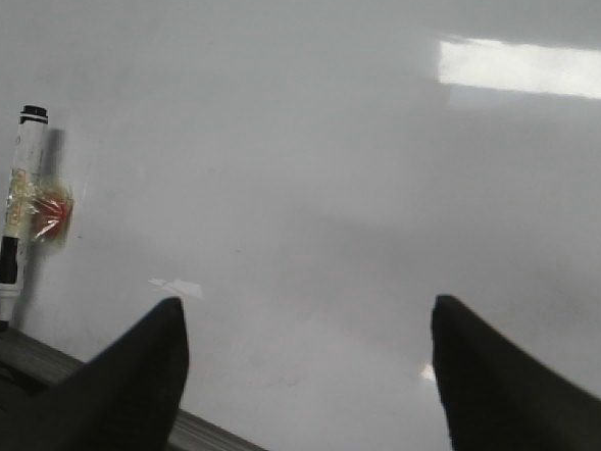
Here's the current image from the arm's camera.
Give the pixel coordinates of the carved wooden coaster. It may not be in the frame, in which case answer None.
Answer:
None
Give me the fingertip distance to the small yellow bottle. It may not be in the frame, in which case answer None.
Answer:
None
